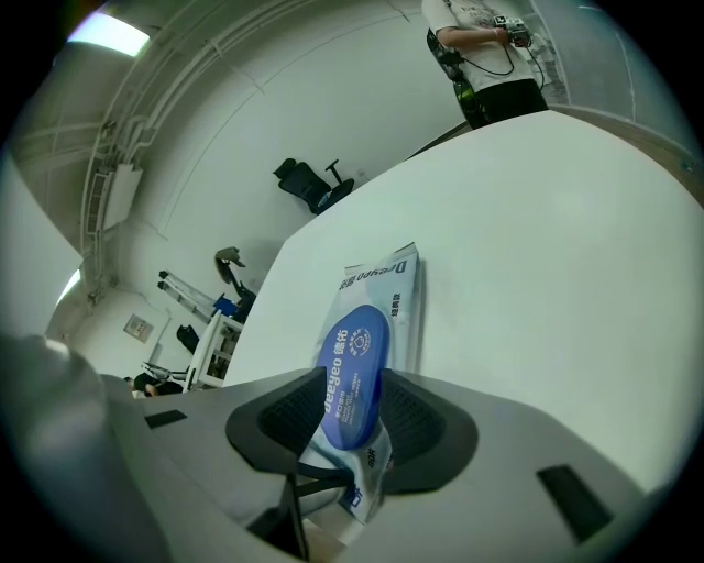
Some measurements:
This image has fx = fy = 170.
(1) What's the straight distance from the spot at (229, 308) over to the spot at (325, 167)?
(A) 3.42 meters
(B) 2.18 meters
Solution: (B)
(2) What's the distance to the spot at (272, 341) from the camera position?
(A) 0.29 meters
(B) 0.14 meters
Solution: (A)
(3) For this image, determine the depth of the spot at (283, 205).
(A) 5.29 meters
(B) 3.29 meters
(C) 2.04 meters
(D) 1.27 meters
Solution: (C)
